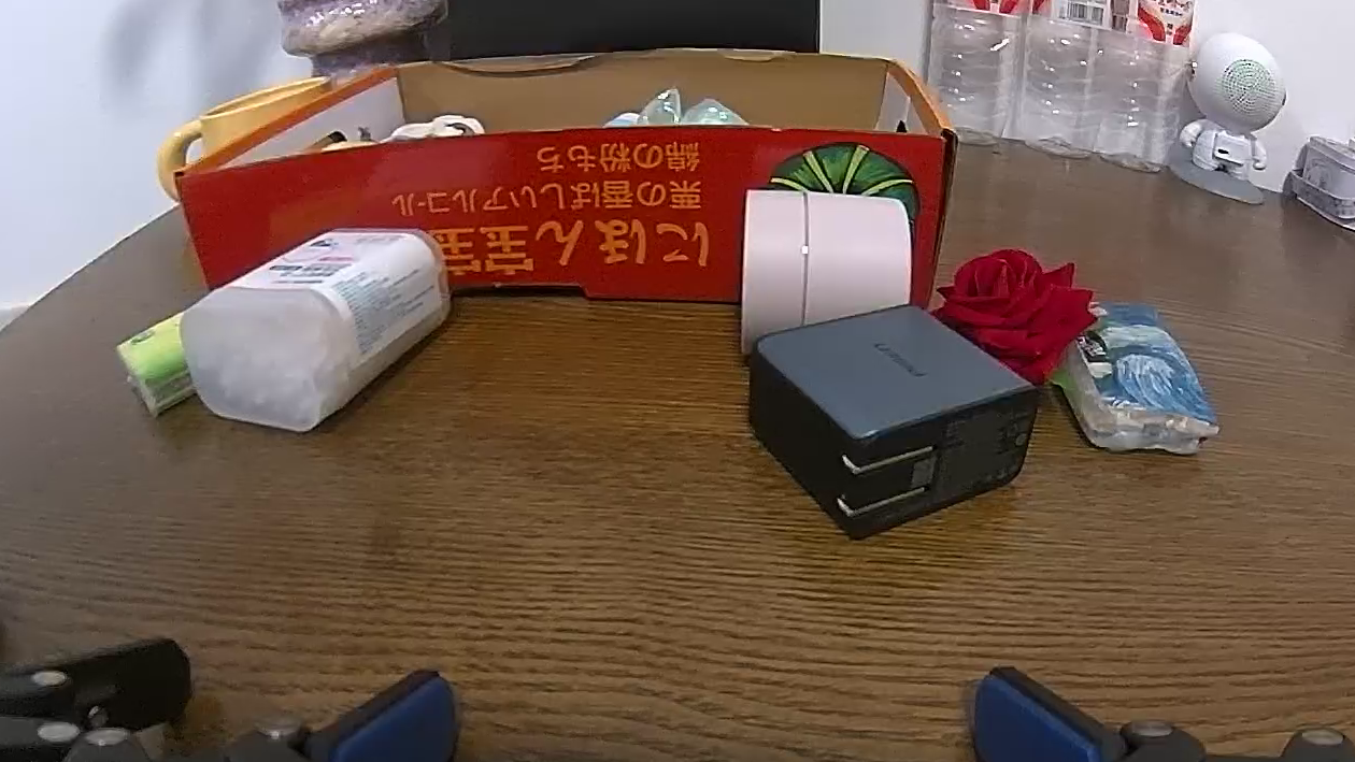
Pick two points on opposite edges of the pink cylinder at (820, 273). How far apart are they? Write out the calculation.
Real span ≈ 5.0 cm
Opposite edges: (742, 271), (911, 276)
Apparent span = √((911 - 742)² + (276 - 271)²) = 169 px
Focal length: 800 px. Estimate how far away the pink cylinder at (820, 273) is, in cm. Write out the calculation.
Depth = focal length × real span / apparent span = 800 × 5.0 / 169 = 23.7 cm
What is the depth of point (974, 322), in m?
0.236
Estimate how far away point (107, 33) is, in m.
0.542
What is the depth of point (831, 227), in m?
0.226
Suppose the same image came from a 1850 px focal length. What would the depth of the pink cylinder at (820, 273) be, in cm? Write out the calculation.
Depth = focal length × real span / apparent span = 1850 × 5.0 / 169 = 54.7 cm
